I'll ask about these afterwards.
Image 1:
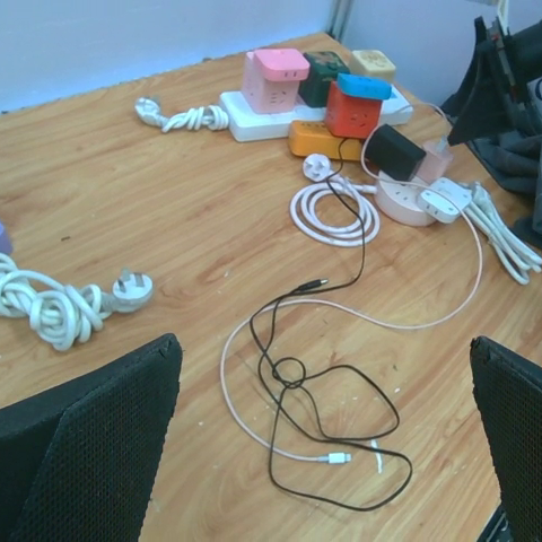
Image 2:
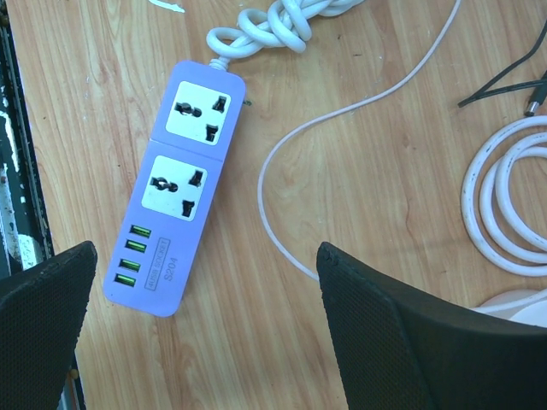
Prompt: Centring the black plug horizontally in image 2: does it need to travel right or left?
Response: left

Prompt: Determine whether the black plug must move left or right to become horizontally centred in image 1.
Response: left

